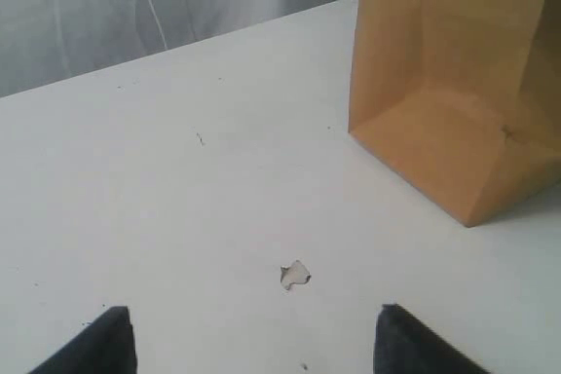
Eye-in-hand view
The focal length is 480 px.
For alignment with the bag near (454,108), the direction of travel is right.
Seen from the hand camera, aiming at the bag near (454,108) calls for a shift up.
Measured along the approach axis, the fingertips are short of the bag near (454,108) by 7.6 inches.
